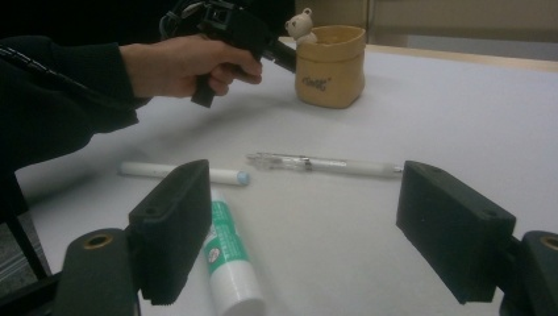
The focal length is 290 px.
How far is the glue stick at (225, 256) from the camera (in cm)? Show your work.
Physical span ≈ 2.3 cm
Edges: (207, 262), (245, 250)
Span in the image = √((245 − 207)² + (262 − 250)²) = 40 px
Depth = focal length × physical span / span in the image = 290 × 2.3 / 40 = 16.7 cm
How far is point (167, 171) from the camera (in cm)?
27.4
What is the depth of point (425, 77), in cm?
38.3
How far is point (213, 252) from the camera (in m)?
0.174
